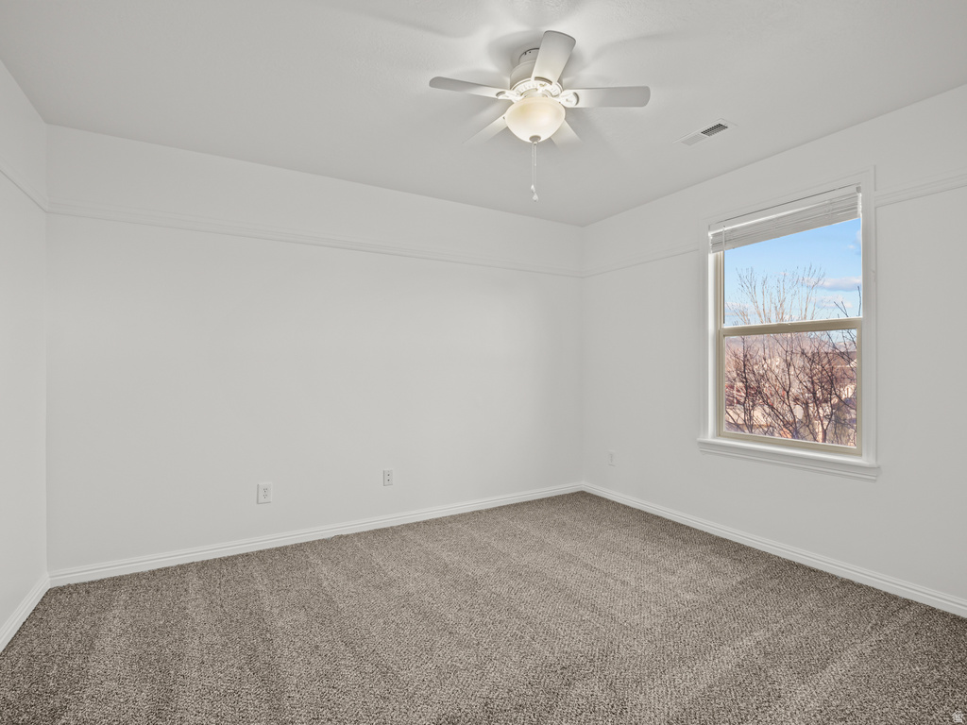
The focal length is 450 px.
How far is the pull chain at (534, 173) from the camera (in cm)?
186.0
